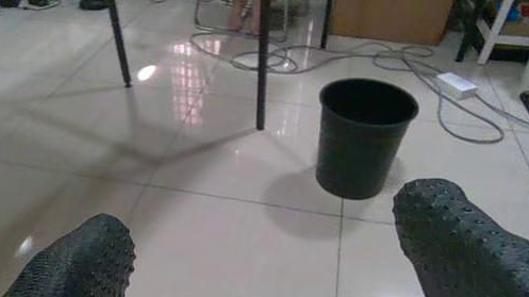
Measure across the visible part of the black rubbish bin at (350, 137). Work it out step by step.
Real span ≈ 19.4 cm
Endpoints: (319, 136), (400, 141)
Apparent span = √((400 − 319)² + (141 − 136)²) = 81 px
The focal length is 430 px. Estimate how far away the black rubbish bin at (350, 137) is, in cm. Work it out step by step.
Depth = focal length × real span ÷ apparent span = 430 × 19.4 ÷ 81 = 103.0 cm
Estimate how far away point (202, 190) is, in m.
1.20
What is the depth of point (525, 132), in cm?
140.3
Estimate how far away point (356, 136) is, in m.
1.01
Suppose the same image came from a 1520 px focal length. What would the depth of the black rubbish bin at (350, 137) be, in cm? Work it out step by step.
Depth = focal length × real span ÷ apparent span = 1520 × 19.4 ÷ 81 = 364.0 cm
